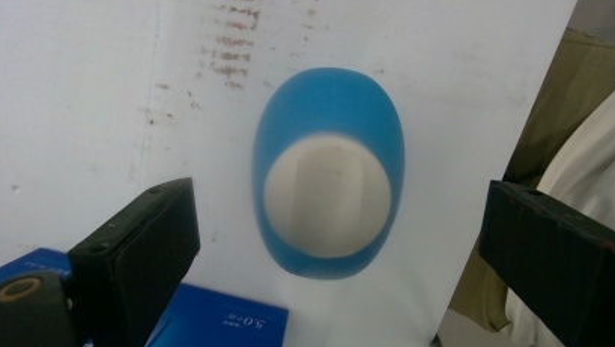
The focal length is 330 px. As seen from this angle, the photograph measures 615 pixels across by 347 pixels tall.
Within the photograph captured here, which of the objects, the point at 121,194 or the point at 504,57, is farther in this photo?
the point at 121,194

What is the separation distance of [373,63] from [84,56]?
235 mm

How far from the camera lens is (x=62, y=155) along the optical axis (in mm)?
286

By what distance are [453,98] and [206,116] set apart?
0.654ft

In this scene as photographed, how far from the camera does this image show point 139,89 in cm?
26.9

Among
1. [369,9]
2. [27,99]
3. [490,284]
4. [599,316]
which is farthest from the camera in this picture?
[490,284]

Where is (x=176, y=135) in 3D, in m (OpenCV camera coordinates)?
(-0.111, -0.032, 0.276)

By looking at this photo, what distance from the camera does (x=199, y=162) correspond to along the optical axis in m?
0.281

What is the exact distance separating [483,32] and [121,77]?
28.9 cm

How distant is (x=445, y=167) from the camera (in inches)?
10.56

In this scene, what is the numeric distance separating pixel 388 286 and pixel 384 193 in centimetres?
24.1

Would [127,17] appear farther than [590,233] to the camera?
Yes

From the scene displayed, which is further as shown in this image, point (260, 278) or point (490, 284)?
point (490, 284)

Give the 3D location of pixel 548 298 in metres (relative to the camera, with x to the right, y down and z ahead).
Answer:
(0.054, 0.028, 0.073)

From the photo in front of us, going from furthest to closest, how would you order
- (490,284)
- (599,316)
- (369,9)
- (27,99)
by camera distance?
(490,284) > (27,99) > (369,9) > (599,316)

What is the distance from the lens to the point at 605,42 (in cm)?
33.1

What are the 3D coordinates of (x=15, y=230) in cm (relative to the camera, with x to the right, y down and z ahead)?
(-27.8, 5.4, 30.7)

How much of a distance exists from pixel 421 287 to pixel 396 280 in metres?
0.024

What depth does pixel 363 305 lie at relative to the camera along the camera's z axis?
0.986 feet

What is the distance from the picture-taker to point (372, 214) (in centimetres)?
8.0

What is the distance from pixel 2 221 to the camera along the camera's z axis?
0.306m

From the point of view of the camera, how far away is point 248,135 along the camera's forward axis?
0.273 meters

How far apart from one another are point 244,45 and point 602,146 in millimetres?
355
